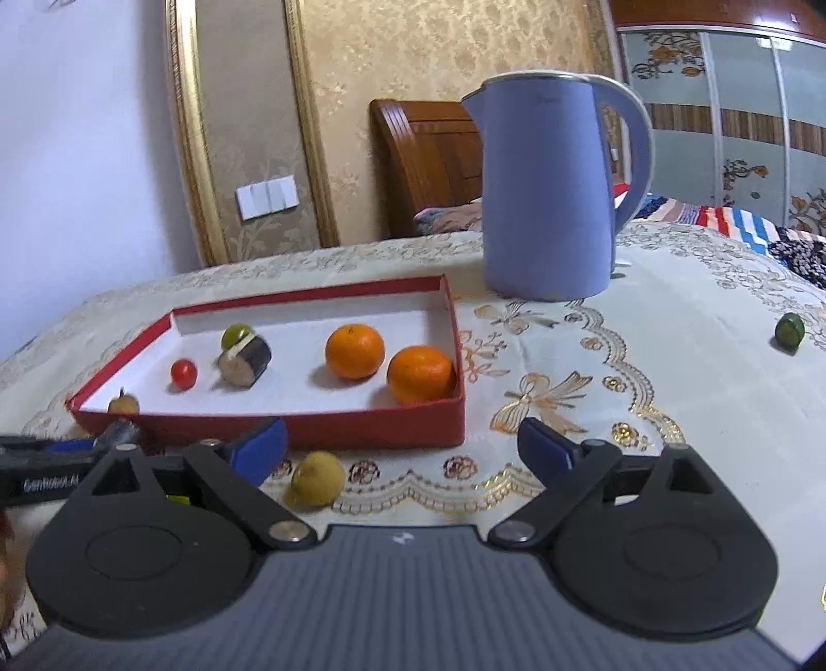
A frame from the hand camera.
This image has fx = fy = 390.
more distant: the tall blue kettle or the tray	the tall blue kettle
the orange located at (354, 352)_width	4.4cm
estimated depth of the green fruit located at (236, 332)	32.5cm
